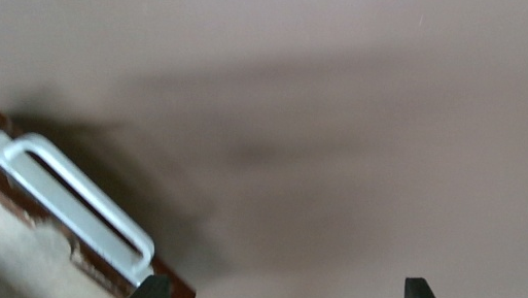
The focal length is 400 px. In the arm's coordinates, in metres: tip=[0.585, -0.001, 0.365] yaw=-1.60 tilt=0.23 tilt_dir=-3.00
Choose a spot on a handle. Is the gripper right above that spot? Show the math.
Handle: pixel (79, 202)
Going straight down, the gripper lands at: (290, 66)
Error right in the image ≈ -0.214 m
Error up in the image ≈ -0.102 m
Image right, in the arm's axes = (cos(yaw), sin(yaw)) = (cos(-1.60), sin(-1.60)) = (-0.029, -1.000)
Image up, in the arm's axes = (-sin(yaw), cos(yaw)) = (1.000, -0.029)
Move = error right × image right + error up × image up = -0.214 × (-0.029, -1.000) + (-0.102) × (1.000, -0.029) = (-0.096, 0.217) m
New position = tip + move = (0.585, -0.001) + (-0.096, 0.217) = (0.489, 0.216) m
Length of the move = √((-0.096)² + 0.217²) = 0.237 m
Lined up (within 0.02 m)? 0.237 ≥ 0.02, so no
